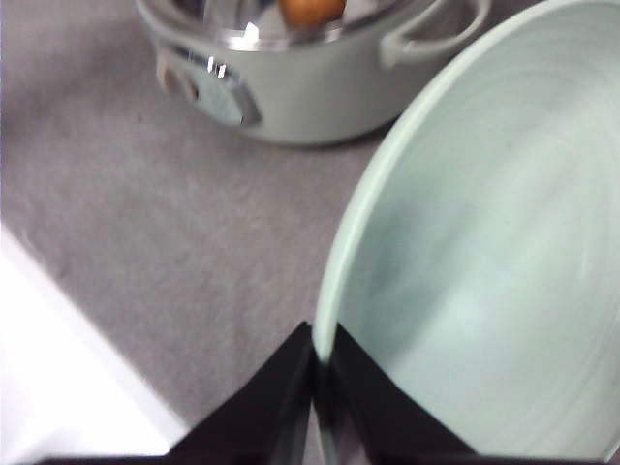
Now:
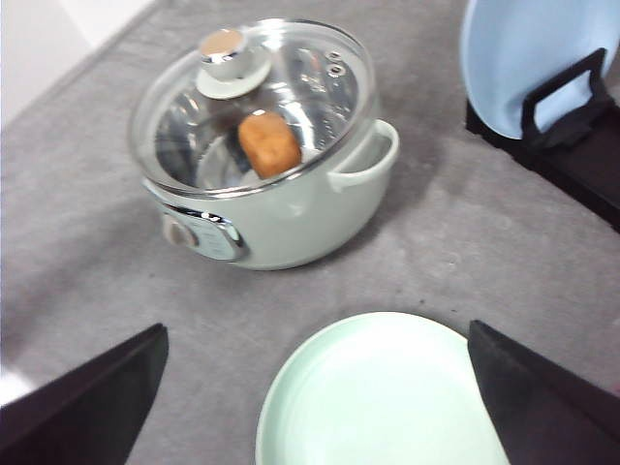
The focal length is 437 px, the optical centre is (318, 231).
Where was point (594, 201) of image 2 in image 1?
out of view
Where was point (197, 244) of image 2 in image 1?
[196, 96]
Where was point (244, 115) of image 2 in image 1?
out of view
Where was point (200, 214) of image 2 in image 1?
[203, 62]
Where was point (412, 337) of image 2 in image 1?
hidden
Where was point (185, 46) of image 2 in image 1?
out of view
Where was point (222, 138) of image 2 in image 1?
out of view
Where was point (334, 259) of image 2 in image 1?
[357, 144]
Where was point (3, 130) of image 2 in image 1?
out of view
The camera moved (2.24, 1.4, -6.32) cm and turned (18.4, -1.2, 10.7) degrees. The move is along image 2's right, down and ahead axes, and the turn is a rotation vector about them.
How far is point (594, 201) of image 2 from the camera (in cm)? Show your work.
In image 1: out of view, so can't triangulate
Depth by eye ≈ 41.0 cm
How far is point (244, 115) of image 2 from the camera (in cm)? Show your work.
In image 1: out of view, so can't triangulate
Depth by eye ≈ 50.3 cm
